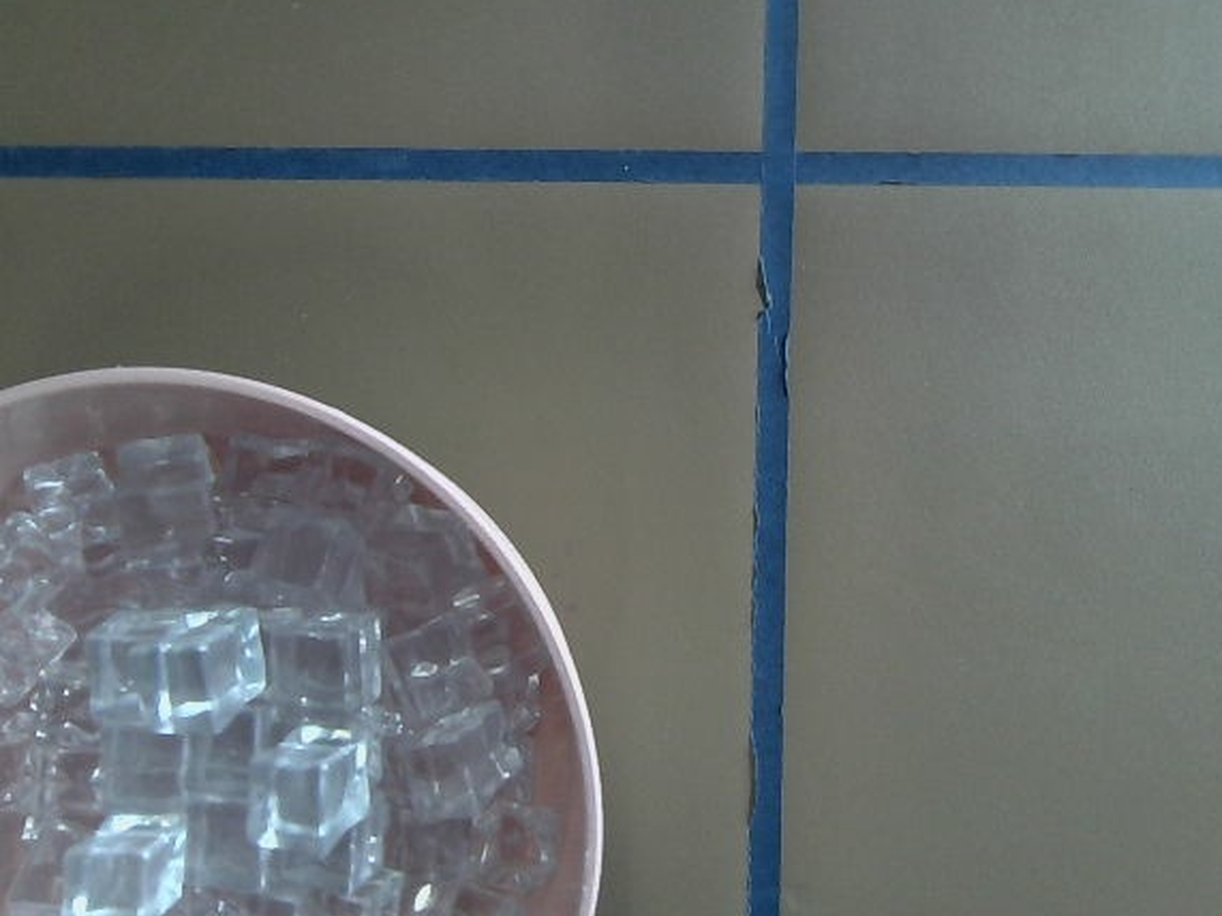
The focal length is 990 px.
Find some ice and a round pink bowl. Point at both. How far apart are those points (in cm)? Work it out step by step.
Ice: pixel (174, 670), depth ≈ 25.9 cm
Round pink bowl: pixel (54, 418), depth ≈ 23.5 cm
Offset across the image ≈ 6.8 cm
Depth offset = 25.9 - 23.5 = 2.4 cm
Total distance = √(offset across the image² + depth offset²) = √(6.8² + 2.4²) = 7.2 cm
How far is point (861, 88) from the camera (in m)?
0.31
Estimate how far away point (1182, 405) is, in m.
0.31
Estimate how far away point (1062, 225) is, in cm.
31.0
